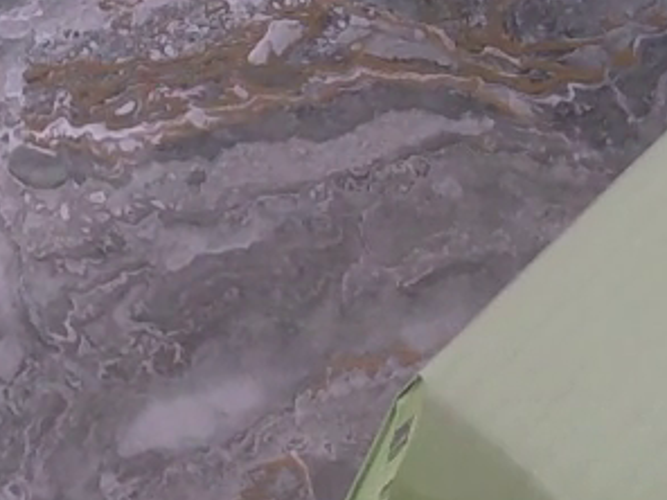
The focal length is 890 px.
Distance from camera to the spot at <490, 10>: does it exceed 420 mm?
no
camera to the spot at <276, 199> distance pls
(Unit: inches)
Maybe 8.4 in.
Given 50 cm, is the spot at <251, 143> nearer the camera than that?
yes
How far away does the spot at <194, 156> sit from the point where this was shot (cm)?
Maybe 21.6 cm.
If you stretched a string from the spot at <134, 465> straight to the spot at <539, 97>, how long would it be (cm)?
The distance is about 13.2 cm.
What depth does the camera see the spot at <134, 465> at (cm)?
The camera is 18.8 cm from the spot at <134, 465>.
